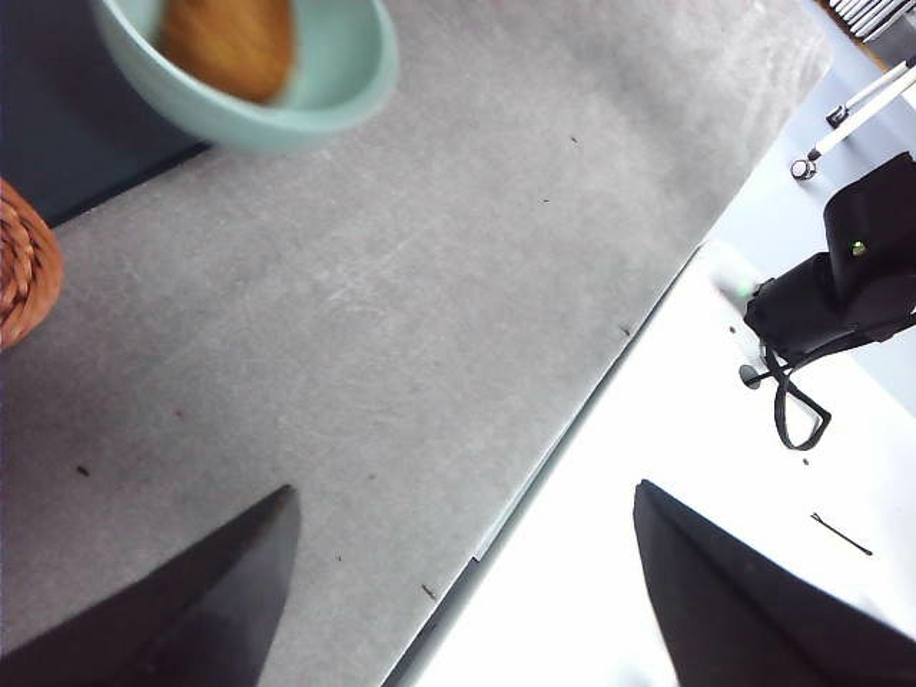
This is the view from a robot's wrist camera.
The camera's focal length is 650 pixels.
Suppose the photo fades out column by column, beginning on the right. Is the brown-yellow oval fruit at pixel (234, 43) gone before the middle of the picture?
No
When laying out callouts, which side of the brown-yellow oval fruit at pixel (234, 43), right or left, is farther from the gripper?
Left
